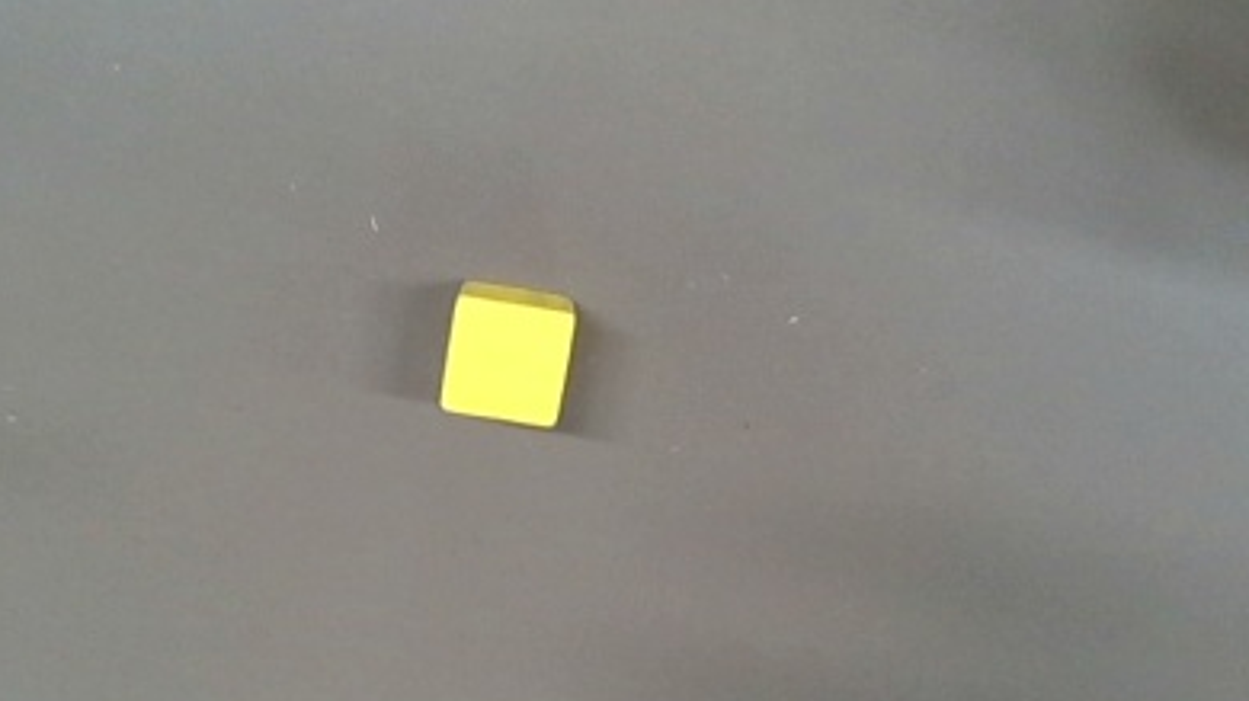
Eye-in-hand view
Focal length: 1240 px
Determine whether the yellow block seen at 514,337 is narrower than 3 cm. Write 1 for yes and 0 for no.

0

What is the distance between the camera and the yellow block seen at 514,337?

51.2 cm

